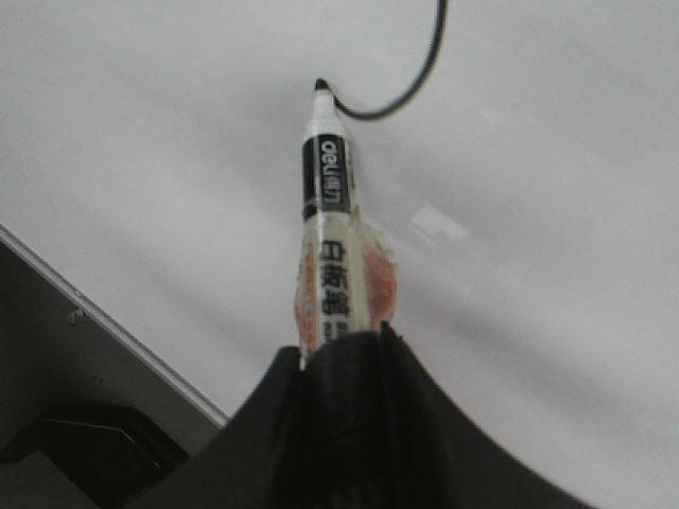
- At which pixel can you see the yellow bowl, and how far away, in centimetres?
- not in this picture
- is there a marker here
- yes
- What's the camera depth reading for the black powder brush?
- not visible
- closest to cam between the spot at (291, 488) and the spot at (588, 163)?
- the spot at (291, 488)
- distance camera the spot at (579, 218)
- 15.2 cm
